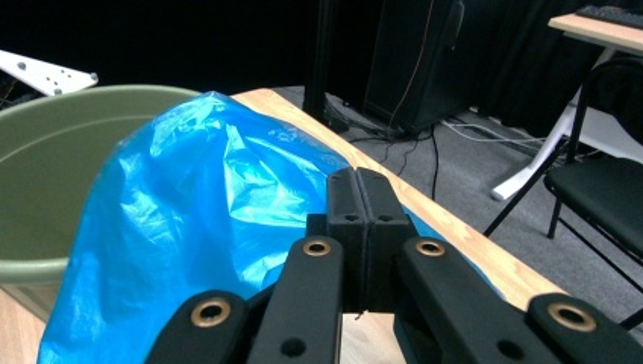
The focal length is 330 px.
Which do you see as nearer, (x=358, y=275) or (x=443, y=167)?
(x=358, y=275)

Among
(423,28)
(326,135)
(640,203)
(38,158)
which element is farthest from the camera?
(423,28)

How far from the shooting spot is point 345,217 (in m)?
0.081

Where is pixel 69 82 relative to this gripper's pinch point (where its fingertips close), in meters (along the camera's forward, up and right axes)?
(0.230, 0.110, -0.273)

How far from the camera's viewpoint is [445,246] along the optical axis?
0.236 ft

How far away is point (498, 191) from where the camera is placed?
1506mm

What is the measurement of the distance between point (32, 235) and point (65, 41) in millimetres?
1142

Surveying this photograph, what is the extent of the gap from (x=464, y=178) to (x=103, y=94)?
5.297ft

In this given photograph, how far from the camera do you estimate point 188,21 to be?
1.302m

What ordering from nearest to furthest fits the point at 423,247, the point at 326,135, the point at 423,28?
the point at 423,247 → the point at 326,135 → the point at 423,28

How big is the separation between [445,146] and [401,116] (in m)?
0.322

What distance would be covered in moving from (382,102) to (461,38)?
46.9cm

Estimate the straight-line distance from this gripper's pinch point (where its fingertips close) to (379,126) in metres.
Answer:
1.769

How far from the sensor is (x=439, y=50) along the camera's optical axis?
1481mm

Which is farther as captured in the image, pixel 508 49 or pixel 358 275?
pixel 508 49

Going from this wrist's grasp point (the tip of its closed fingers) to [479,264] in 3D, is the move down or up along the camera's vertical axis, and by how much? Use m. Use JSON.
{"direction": "down", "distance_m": 0.106}

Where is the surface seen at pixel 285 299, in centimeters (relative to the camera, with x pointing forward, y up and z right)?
(5.7, -2.1, -0.6)

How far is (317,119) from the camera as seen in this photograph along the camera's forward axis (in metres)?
1.802

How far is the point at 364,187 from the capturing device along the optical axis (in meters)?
0.098

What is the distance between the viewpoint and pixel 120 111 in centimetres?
29.9

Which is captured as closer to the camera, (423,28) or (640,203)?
(640,203)

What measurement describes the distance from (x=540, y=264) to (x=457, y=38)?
3.396ft

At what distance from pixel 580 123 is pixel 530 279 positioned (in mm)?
726

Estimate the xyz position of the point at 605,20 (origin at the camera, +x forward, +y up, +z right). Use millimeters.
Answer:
(1117, 548, 970)

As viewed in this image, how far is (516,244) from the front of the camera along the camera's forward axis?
1312 mm

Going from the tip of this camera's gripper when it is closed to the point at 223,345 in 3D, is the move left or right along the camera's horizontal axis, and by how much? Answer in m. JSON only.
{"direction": "left", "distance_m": 0.024}

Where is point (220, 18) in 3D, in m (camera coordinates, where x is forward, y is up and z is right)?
(1.379, 0.684, -0.421)
